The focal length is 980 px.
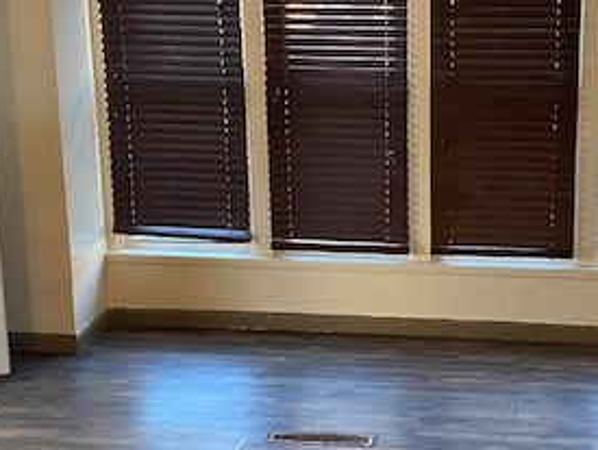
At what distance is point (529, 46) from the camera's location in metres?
4.27

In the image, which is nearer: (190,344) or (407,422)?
(407,422)

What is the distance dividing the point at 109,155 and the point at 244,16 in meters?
0.97

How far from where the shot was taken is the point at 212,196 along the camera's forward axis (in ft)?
15.9

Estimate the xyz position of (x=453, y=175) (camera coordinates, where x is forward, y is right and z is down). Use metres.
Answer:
(4.54, 0.72, -0.23)

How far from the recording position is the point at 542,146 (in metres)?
4.38

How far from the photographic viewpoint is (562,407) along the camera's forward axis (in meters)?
3.87

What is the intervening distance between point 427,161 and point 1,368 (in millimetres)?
2093

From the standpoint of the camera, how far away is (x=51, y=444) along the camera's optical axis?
3.80 meters

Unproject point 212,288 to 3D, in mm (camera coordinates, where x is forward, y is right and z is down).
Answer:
(4958, -422, 310)

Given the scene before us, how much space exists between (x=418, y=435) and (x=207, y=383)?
103 centimetres

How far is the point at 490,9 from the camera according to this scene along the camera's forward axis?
14.1ft

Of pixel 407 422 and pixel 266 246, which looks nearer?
pixel 407 422

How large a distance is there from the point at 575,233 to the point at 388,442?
4.74 feet

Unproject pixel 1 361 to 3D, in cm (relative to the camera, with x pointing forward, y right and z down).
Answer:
(443, -127, 59)

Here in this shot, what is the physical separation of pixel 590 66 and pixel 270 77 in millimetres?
1479

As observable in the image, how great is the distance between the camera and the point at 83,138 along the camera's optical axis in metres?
4.76

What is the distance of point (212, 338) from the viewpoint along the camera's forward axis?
485 centimetres

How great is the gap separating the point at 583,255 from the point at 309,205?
1.32m

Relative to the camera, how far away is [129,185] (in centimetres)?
493

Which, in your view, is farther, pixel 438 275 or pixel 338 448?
pixel 438 275
